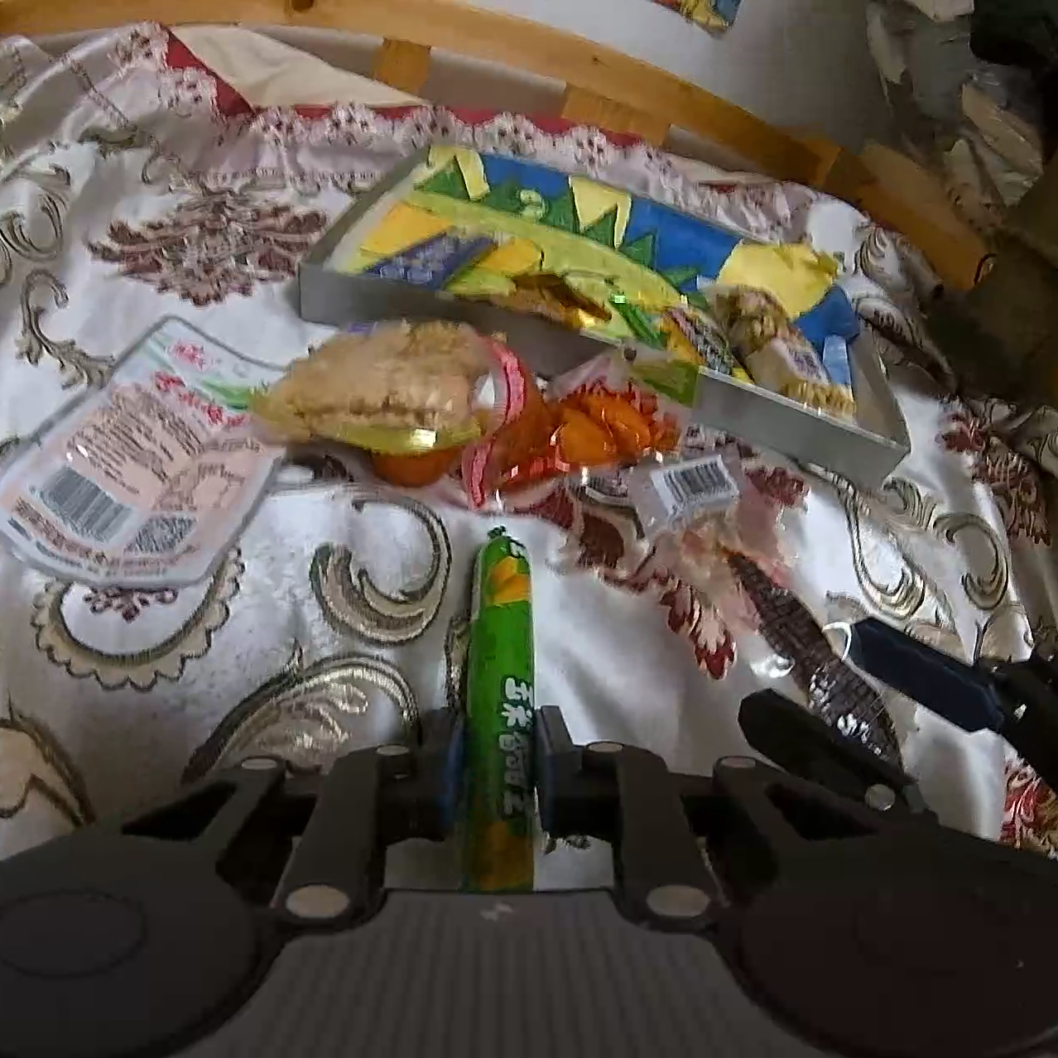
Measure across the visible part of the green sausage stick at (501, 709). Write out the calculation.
Actual size ≈ 1.6 cm
Endpoints: (467, 709), (533, 710)
Size in pixels = √((533 - 467)² + (710 - 709)²) = 66 px
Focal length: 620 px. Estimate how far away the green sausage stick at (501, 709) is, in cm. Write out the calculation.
Distance from the camera = focal length · actual size / size in pixels = 620 · 1.6 / 66 = 15.0 cm
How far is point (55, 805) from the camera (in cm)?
9.9
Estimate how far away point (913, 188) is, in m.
0.477
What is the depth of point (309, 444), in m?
0.216
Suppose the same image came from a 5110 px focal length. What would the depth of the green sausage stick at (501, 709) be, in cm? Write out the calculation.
Distance from the camera = focal length · actual size / size in pixels = 5110 · 1.6 / 66 = 123.9 cm
